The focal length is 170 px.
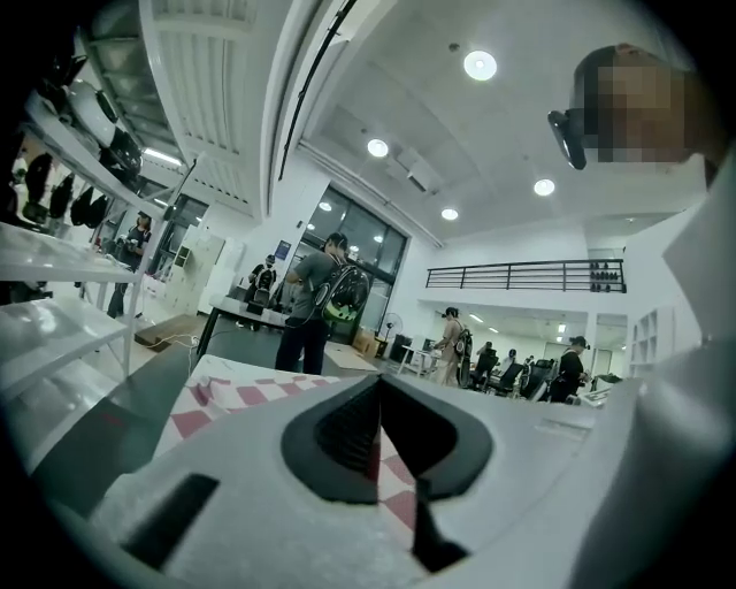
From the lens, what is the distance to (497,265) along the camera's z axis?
460.1cm

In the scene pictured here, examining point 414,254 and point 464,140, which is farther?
point 414,254

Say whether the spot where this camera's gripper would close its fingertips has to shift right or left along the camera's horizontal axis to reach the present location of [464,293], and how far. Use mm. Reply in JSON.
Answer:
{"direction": "right", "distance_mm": 2926}

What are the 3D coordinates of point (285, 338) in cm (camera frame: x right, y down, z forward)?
(-68.1, 37.1, 124.4)

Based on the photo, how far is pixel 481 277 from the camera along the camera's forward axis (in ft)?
16.39

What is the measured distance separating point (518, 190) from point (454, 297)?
382.9cm

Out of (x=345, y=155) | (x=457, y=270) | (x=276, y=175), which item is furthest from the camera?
(x=457, y=270)

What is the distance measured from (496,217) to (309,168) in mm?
6102

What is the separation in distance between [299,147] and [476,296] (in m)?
6.68

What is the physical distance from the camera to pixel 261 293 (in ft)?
9.38

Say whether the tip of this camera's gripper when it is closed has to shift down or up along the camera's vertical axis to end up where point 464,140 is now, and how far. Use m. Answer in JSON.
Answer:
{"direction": "up", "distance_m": 3.786}

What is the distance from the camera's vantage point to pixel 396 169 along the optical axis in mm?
4403

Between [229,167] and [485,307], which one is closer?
[229,167]

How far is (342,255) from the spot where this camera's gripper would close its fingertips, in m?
1.40

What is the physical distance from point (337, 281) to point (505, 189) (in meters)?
5.65

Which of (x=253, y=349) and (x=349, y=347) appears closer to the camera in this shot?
(x=253, y=349)

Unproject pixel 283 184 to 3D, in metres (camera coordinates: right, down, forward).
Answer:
(-2.369, -2.824, 3.865)

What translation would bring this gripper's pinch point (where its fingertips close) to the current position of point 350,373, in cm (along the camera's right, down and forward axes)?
(-41.1, 138.7, 274.9)

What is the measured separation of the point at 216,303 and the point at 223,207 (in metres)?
3.65

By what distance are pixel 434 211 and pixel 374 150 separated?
3177 mm

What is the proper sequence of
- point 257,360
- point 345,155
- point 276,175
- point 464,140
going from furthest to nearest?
point 345,155 → point 464,140 → point 276,175 → point 257,360

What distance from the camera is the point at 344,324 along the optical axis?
5.21 metres

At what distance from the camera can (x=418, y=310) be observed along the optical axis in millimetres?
6620

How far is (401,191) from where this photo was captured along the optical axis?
17.461ft

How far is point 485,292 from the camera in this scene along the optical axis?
4.68m

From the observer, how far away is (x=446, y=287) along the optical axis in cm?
595.4

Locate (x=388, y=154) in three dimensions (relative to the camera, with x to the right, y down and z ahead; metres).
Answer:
(0.406, -3.733, 4.011)
